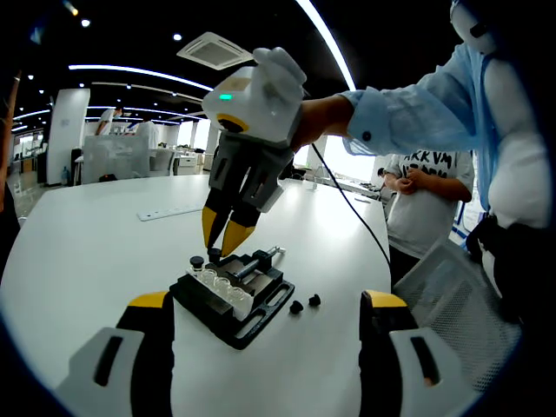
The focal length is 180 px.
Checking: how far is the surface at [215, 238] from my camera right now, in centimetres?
Around 20.3 centimetres.
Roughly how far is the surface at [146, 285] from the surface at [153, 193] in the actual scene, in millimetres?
Approximately 549 millimetres.
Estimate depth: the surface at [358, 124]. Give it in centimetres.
Depth: 19.0 centimetres.
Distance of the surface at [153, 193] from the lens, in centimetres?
Approximately 63.8 centimetres.
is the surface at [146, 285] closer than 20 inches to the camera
Yes
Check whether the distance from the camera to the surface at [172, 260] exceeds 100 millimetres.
Yes
